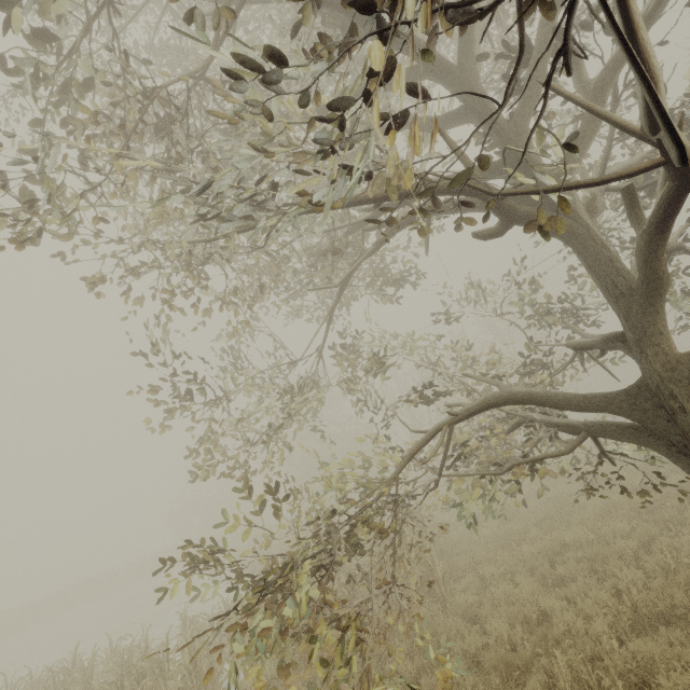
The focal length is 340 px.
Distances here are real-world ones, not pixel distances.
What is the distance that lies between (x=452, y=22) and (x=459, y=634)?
9.19 metres

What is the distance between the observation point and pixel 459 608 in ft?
24.5

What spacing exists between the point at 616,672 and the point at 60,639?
30111 millimetres

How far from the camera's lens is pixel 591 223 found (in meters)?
4.28

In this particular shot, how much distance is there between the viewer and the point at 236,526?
4395 millimetres

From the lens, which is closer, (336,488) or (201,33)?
(201,33)

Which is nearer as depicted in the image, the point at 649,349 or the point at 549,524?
the point at 649,349

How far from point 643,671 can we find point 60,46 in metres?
10.1

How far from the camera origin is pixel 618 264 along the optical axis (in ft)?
13.1

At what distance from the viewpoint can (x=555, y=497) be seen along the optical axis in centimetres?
1266

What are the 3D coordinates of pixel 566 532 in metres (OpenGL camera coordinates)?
(5.63, -4.75, -8.77)

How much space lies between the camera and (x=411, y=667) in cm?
591

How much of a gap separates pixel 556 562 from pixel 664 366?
286 inches

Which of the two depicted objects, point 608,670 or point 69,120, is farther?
point 608,670

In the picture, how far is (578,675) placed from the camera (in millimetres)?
4602

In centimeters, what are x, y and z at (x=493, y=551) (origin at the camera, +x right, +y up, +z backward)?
(419, -583, -974)

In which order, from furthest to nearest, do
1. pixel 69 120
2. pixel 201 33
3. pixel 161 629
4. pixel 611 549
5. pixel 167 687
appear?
1. pixel 161 629
2. pixel 611 549
3. pixel 167 687
4. pixel 69 120
5. pixel 201 33

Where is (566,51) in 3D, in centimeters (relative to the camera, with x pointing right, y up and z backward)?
(89, 118, -138)

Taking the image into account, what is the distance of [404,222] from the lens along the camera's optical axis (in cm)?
563

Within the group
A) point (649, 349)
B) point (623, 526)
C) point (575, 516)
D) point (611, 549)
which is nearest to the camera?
point (649, 349)

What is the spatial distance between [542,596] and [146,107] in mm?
9988

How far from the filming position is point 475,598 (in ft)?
26.1
